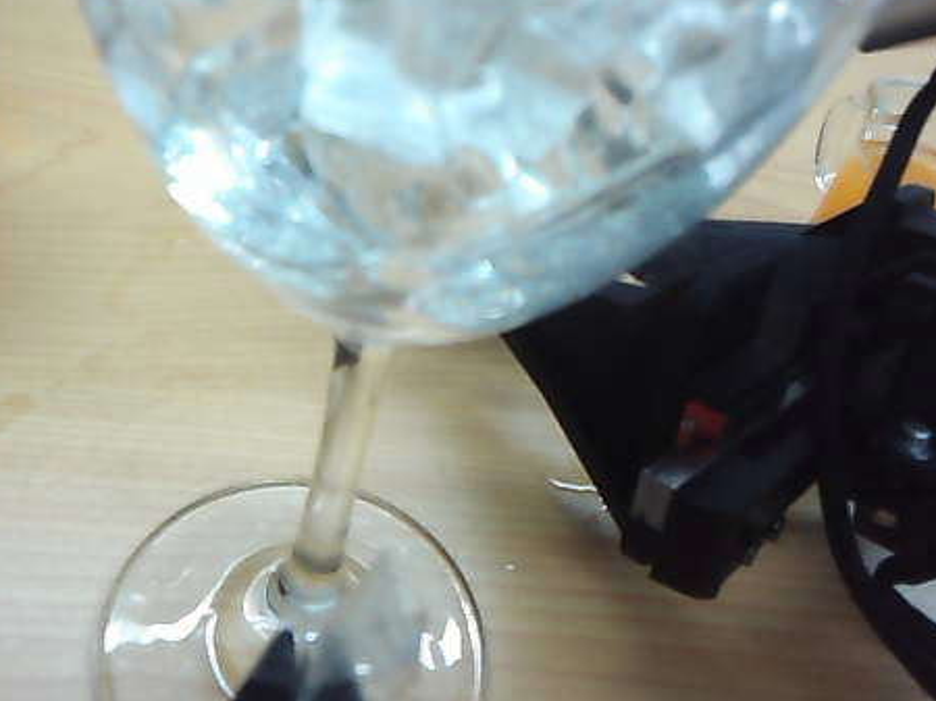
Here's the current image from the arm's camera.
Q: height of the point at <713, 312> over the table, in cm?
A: Its height is 7 centimeters.
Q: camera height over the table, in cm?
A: The camera is at 17 centimeters.
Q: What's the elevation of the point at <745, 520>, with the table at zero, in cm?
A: Its height is 6 centimeters.
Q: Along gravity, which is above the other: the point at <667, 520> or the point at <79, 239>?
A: The point at <667, 520> is higher.
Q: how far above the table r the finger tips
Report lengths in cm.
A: I'd estimate 8 centimeters.
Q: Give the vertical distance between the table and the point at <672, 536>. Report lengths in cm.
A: Its height is 5 centimeters.
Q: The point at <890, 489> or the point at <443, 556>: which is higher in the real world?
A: It's the point at <890, 489>.
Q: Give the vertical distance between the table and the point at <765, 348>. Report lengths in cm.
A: Its height is 6 centimeters.
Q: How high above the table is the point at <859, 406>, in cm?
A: Its height is 6 centimeters.
